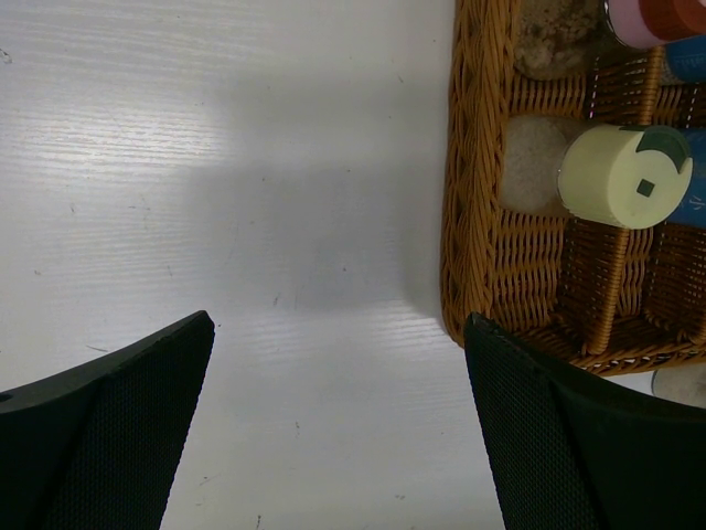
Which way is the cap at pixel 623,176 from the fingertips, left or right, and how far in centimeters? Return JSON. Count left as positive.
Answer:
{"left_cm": -12.6}
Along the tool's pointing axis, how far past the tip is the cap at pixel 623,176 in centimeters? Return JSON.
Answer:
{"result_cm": 7.3}
